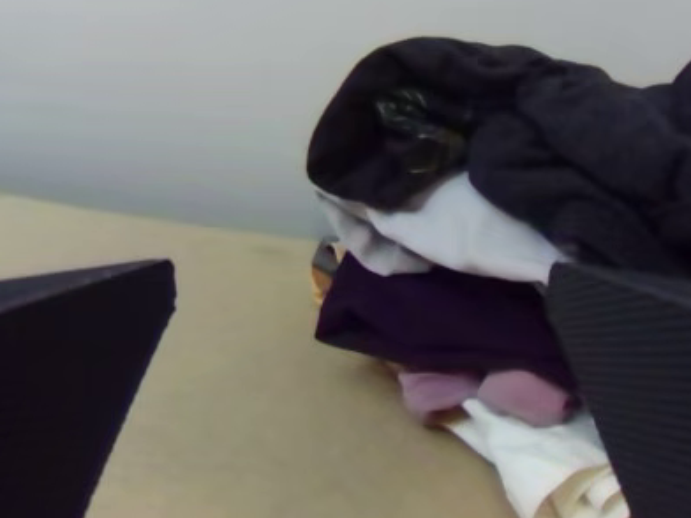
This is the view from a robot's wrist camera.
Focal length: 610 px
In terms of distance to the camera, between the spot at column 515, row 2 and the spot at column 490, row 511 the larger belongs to the spot at column 515, row 2.
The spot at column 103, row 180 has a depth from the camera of 60.4cm.
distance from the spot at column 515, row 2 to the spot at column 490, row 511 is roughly 48.3cm
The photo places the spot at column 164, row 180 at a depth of 60.7cm.
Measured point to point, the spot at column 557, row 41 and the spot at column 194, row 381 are 48.1cm apart.
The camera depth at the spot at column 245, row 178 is 61.1cm.
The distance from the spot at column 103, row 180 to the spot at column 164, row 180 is 7.0cm.
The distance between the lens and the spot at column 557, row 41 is 56.9cm.
